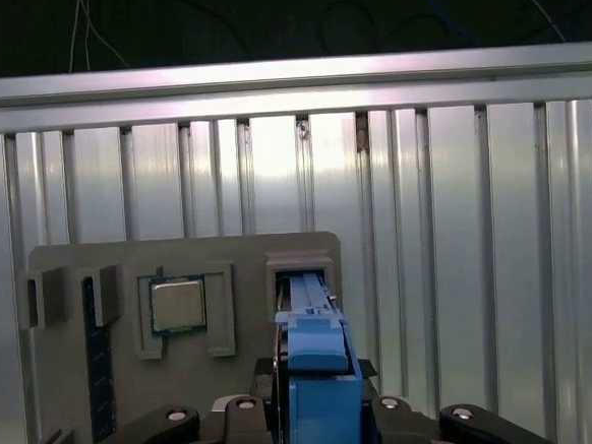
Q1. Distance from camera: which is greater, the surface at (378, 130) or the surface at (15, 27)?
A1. The surface at (15, 27), it's more distant.

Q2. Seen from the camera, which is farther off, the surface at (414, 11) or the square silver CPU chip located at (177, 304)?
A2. I'd go with the surface at (414, 11).

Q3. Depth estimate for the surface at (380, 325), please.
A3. Estimated at 0.277 m.

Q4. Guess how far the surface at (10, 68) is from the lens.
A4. 1.081 m from the camera.

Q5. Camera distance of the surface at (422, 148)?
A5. It's roughly 0.277 m from the lens.

